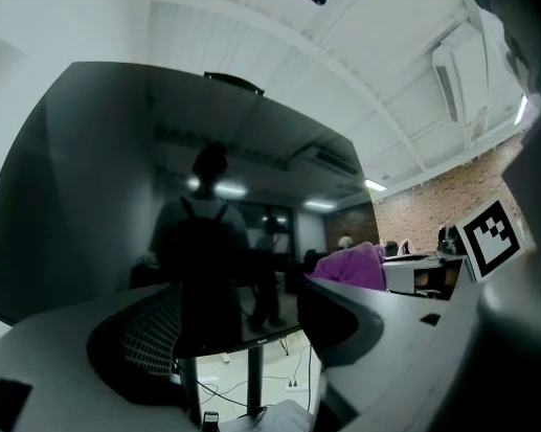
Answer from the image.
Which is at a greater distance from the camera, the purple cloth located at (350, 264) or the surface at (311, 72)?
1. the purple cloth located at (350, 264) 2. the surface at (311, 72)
2
